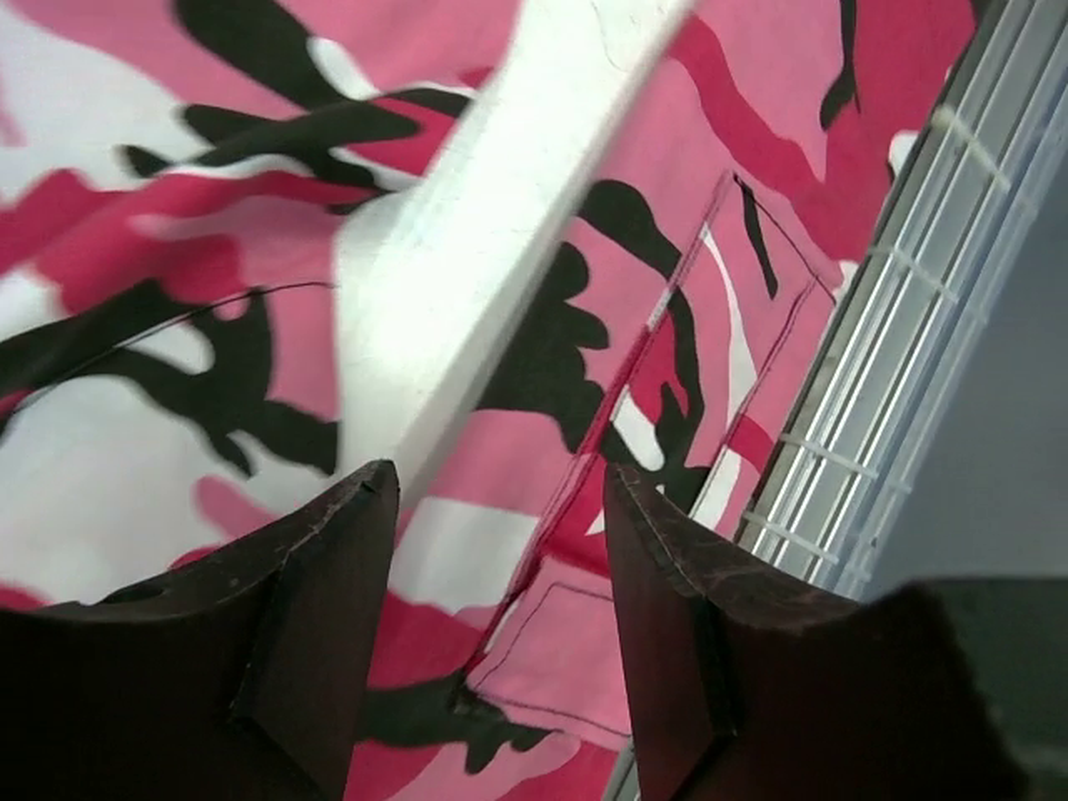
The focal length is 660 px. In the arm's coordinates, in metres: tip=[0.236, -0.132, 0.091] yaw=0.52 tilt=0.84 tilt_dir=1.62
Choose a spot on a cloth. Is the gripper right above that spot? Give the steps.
Cloth: at (164, 234)
Where the gripper would land: (405, 425)
Error right in the image ≈ -0.065 m
Error up in the image ≈ 0.057 m
Image right, in the arm's axes = (cos(yaw), sin(yaw)) = (cos(0.52), sin(0.52)) = (0.868, 0.497)
Image up, in the arm's axes = (-sin(yaw), cos(yaw)) = (-0.497, 0.868)
Move = error right × image right + error up × image up = -0.065 × (0.868, 0.497) + 0.057 × (-0.497, 0.868) = (-0.085, 0.017) m
New position = tip + move = (0.236, -0.132) + (-0.085, 0.017) = (0.151, -0.115) m
Length of the move = √((-0.085)² + 0.017²) = 0.087 m
Lined up (within 0.02 m)? 0.087 ≥ 0.02, so no
